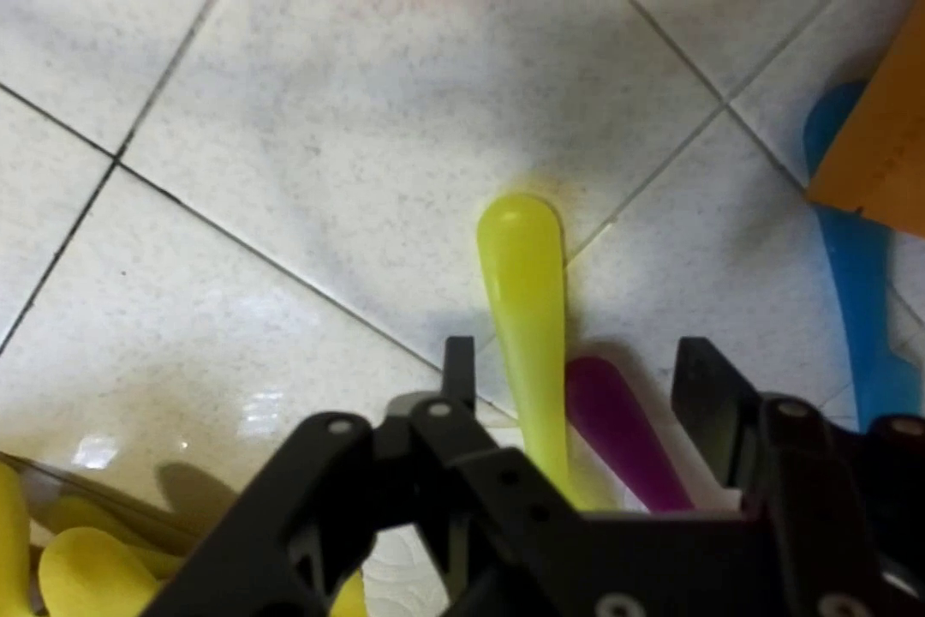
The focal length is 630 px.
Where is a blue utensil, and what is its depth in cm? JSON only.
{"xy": [860, 290], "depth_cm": 18.0}
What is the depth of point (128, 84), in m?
0.143
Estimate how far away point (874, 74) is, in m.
0.154
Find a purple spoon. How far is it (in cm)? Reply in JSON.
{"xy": [617, 428], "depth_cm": 19.3}
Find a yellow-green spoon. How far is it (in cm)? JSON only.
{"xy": [522, 300], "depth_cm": 17.0}
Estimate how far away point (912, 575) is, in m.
0.111
